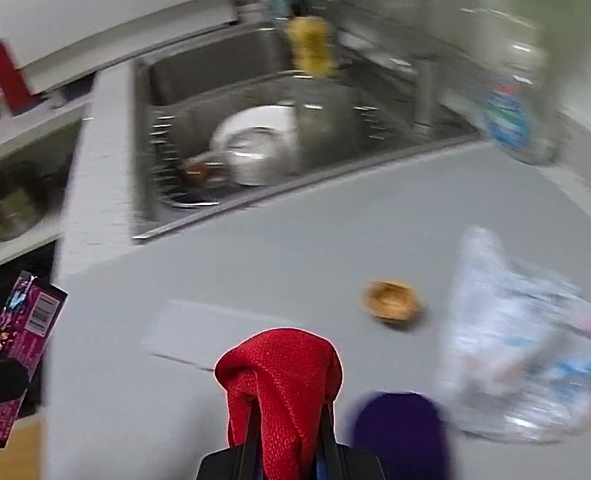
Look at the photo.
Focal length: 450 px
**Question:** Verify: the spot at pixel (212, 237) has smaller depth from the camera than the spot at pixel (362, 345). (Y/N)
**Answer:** N

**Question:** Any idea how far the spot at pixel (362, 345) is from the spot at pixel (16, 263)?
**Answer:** Approx. 138.7 cm

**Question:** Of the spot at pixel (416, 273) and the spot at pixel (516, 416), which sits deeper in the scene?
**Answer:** The spot at pixel (416, 273)

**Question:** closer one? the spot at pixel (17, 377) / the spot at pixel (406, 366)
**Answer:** The spot at pixel (17, 377)

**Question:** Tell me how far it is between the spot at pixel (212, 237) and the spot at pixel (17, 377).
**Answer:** Approx. 25.8 cm

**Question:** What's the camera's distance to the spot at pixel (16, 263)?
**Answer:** Approx. 127.8 cm

